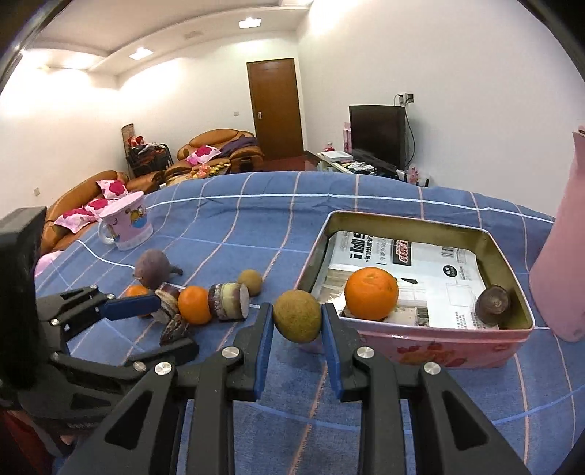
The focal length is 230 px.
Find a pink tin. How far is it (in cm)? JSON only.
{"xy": [411, 345], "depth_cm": 12.4}
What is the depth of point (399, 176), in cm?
126.0
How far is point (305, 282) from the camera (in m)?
0.185
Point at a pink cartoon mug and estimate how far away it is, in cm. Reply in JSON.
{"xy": [124, 218], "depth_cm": 30.7}
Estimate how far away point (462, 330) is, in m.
0.107
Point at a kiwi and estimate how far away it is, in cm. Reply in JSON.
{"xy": [297, 310], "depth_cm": 10.8}
